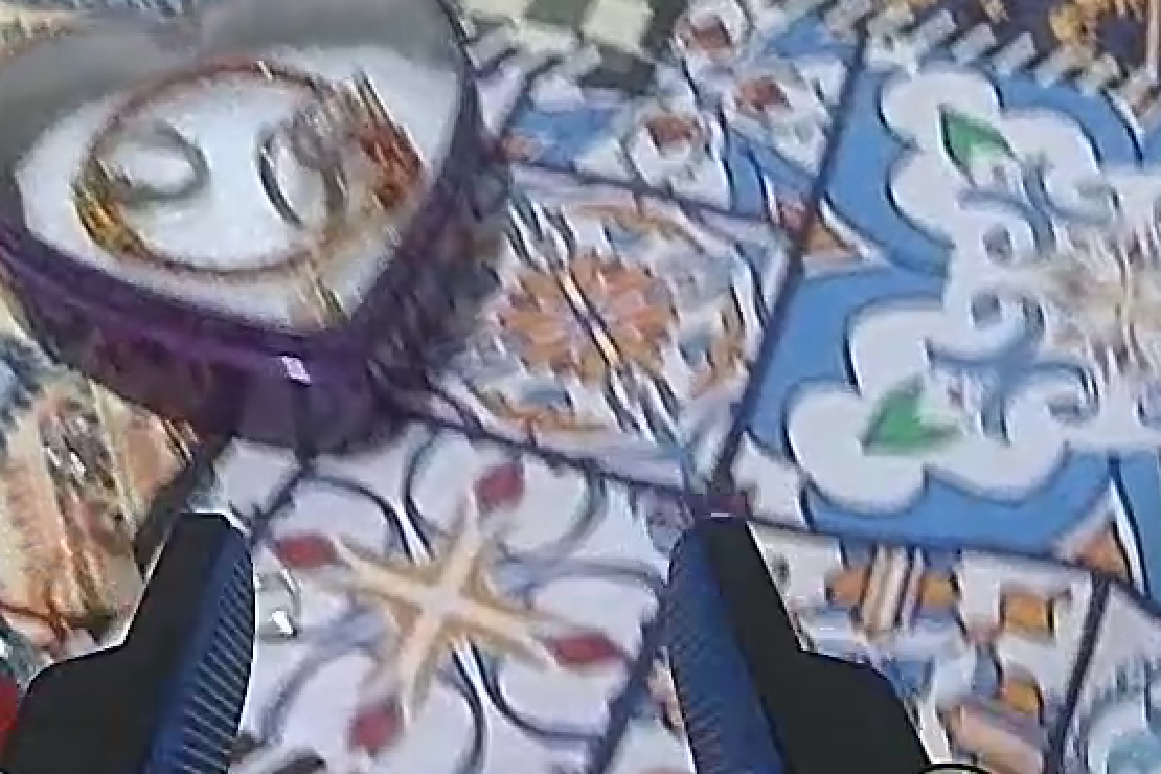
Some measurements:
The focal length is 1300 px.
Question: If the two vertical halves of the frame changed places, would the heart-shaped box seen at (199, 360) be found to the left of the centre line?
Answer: no

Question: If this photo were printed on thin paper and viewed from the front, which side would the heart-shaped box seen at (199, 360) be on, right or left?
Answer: left

